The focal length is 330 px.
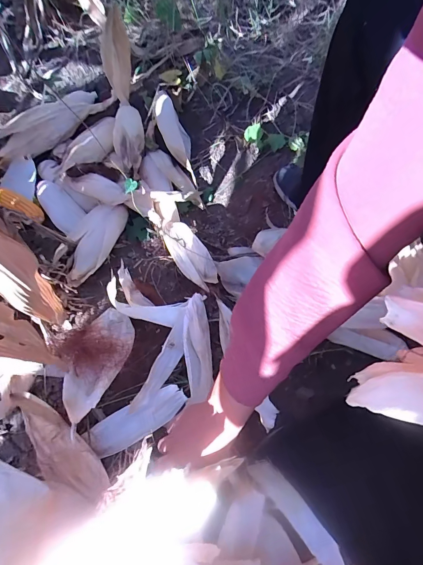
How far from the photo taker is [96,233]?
0.70 meters

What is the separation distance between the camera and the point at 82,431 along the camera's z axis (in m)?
0.50

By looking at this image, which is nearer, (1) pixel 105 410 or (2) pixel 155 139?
(1) pixel 105 410

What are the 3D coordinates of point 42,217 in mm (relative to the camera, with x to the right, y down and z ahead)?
(-369, -141, 708)

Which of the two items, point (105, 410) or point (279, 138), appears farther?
point (279, 138)

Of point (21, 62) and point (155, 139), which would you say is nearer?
point (155, 139)

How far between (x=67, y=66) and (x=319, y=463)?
1086mm

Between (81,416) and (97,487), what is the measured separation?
0.10 meters

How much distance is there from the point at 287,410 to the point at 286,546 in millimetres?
180

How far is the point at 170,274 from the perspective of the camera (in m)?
0.69

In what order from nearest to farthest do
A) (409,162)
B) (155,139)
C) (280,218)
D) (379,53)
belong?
(409,162)
(379,53)
(280,218)
(155,139)

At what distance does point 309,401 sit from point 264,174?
0.51 m

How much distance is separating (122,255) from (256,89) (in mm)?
519

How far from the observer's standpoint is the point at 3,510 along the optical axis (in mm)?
366

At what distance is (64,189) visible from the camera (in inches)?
29.14

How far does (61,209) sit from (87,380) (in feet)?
1.35

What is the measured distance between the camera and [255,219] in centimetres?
74.1

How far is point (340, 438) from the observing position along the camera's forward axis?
50.0cm

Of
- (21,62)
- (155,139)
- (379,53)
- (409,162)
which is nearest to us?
(409,162)

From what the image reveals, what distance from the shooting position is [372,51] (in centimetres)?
39.1

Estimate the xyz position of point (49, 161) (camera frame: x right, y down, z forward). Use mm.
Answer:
(-389, -290, 783)

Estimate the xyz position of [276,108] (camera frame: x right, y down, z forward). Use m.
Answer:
(0.164, -0.437, 0.819)

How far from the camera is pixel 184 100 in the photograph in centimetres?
82.6
